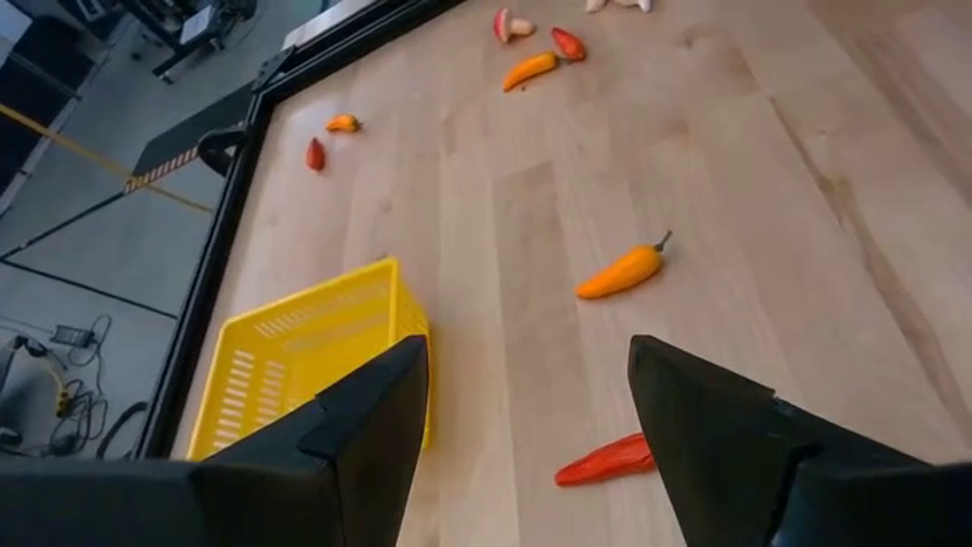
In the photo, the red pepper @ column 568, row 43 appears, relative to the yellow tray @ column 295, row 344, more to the right.
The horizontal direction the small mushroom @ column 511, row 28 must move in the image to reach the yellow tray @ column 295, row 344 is left.
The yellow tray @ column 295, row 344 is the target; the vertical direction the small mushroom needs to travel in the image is down.
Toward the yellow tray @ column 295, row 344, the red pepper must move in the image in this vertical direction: down.
